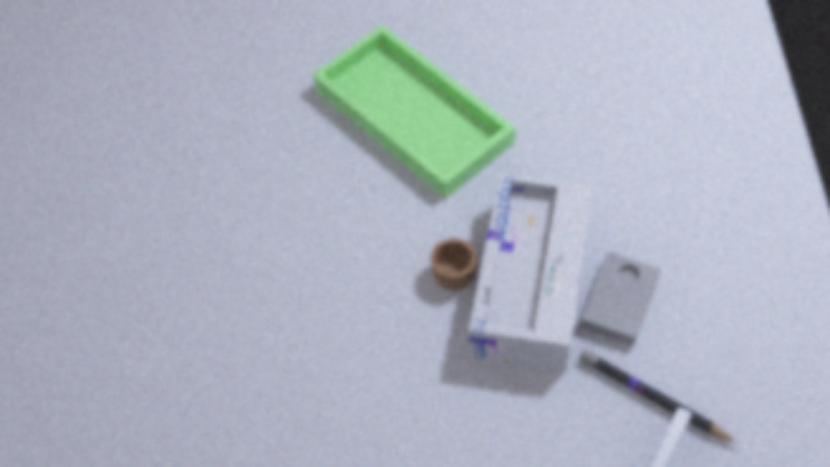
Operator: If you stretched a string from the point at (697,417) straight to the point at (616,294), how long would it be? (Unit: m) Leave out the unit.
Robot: 0.10
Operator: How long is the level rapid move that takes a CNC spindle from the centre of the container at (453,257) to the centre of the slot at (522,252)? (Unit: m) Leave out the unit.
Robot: 0.05
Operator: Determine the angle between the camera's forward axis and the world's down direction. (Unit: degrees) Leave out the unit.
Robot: 34
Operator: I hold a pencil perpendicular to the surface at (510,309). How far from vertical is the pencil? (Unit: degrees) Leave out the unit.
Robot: 0
